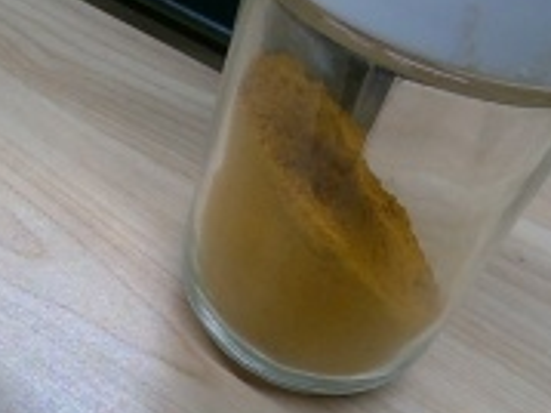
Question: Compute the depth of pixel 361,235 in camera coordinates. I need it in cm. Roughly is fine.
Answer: 8 cm.

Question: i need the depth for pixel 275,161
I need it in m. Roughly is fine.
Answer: 0.08 m.

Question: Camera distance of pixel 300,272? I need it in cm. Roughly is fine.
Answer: 9 cm.

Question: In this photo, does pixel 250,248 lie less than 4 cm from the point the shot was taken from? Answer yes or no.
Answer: No.

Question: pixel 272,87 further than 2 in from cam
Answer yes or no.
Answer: Yes.

